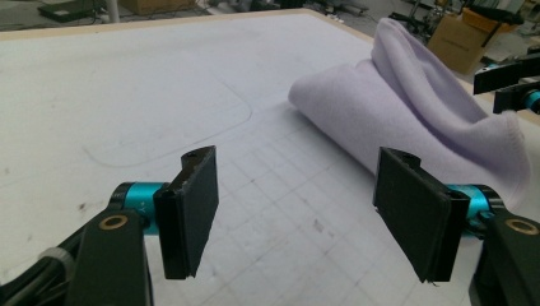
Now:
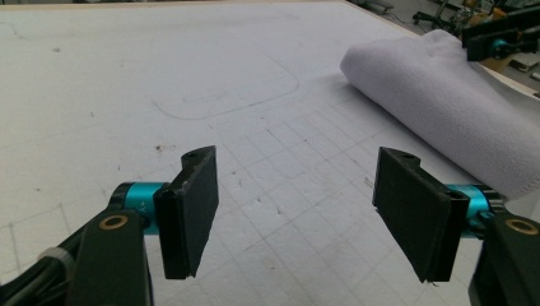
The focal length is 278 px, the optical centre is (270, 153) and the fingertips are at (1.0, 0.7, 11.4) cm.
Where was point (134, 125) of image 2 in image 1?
[57, 180]
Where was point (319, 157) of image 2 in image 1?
[265, 200]
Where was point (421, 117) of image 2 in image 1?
[374, 147]
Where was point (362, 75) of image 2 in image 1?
[309, 106]
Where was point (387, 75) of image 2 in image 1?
[334, 105]
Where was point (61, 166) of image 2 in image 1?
out of view
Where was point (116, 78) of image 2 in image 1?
[44, 122]
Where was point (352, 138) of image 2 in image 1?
[304, 173]
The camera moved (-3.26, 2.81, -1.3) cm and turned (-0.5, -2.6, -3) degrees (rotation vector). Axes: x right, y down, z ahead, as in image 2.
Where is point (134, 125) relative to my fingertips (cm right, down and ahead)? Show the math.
Match in image 1: (57, 180)
Lens distortion: small
Corrected for the turn = (57, 180) rotated by (0.5, 2.6, 3) degrees = (75, 166)
Shift in x = 75 - 134 = -59 px
Pixels from centre = 75 - 270 = -195 px
Depth = (focal length × move right - pixels from centre × move ahead) / shift = (278 × (-3.26) - (-195) × (-1.3)) / (-59) = (-906.28 - 253.5) / (-59) = -1159.78 / (-59) = 19.7 cm
Right of the camera = (x - centre x) × depth / focal length = (134 - 270) × 19.7 / 278 = -9.6 cm
Down from the camera = (y - centre y) × depth / focal length = (125 - 153) × 19.7 / 278 = -2.0 cm
Offset = (right, down, depth) - fingertips = (-9.6, -2.0, 19.7) - (1.0, 0.7, 11.4) = (-10.6, -2.7, 8.3) cm
If I closed now, would that point be between the fingertips? no
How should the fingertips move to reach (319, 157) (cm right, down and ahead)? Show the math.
Match in image 1: (265, 200)
Lens distortion: small
Corrected for the turn = (265, 200) rotated by (0.5, 2.6, 3) degrees = (275, 198)
Shift in x = 275 - 319 = -44 px
Pixels from centre = 275 - 270 = 5 px
Depth = (focal length × move right - pixels from centre × move ahead) / shift = (278 × (-3.26) - 5 × (-1.3)) / (-44) = (-906.28 - (-6.5)) / (-44) = -899.78 / (-44) = 20.4 cm
Right of the camera = (x - centre x) × depth / focal length = (319 - 270) × 20.4 / 278 = 3.6 cm
Down from the camera = (y - centre y) × depth / focal length = (157 - 153) × 20.4 / 278 = 0.3 cm
Offset = (right, down, depth) - fingertips = (3.6, 0.3, 20.4) - (1.0, 0.7, 11.4) = (2.6, -0.4, 9.0) cm
If I closed now, would that point be between the fingertips? no
